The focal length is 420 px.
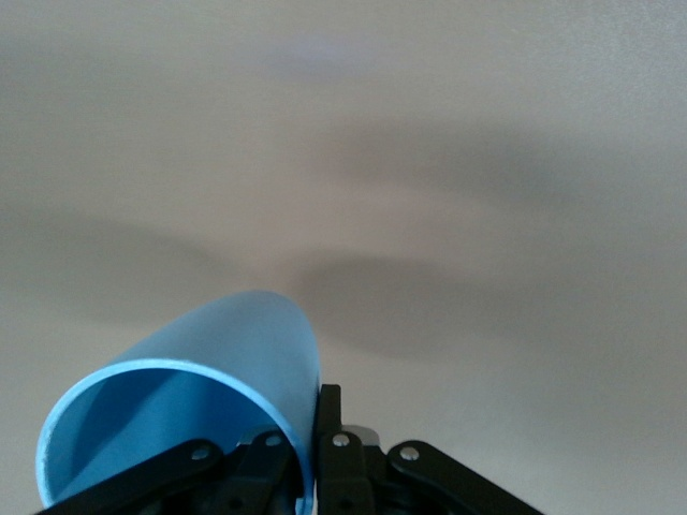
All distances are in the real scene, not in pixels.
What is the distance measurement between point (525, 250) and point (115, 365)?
23.5 centimetres

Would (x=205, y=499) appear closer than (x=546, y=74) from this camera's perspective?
Yes

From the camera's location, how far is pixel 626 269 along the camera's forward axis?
27.0 cm

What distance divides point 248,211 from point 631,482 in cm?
41.0

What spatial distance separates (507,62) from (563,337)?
0.192m

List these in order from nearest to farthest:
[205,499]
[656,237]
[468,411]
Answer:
[205,499]
[656,237]
[468,411]

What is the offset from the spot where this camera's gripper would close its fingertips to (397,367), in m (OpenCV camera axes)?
(0.049, 0.020, 0.140)

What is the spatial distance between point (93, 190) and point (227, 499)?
0.213 meters

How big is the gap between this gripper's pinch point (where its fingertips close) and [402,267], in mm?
125

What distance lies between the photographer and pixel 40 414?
0.321 metres

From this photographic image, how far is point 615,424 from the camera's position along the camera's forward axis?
0.337 m

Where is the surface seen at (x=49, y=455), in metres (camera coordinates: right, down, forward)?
(-0.082, 0.054, 0.114)

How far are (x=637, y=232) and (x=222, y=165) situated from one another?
255 mm

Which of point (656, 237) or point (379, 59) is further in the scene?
point (656, 237)

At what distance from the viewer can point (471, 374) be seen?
1.015 feet

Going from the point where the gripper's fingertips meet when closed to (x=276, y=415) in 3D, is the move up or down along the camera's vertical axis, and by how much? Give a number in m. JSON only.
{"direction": "up", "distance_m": 0.018}

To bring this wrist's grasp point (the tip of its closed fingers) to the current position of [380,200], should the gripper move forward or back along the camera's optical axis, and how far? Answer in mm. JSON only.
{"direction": "forward", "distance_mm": 81}

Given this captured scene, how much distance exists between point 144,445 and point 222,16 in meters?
0.192

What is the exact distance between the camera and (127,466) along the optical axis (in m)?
0.139

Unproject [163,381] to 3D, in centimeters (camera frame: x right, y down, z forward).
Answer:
(-7.4, 5.0, 16.8)

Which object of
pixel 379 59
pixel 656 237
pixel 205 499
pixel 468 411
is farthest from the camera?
pixel 468 411

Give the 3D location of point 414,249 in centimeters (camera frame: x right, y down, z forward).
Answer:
(4.3, -0.6, 26.0)

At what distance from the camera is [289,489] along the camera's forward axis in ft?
0.369

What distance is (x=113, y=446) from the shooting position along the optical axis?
0.137m

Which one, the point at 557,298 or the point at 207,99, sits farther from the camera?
the point at 557,298

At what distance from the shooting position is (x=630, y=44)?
20.9cm

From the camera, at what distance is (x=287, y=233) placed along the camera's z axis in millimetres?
253
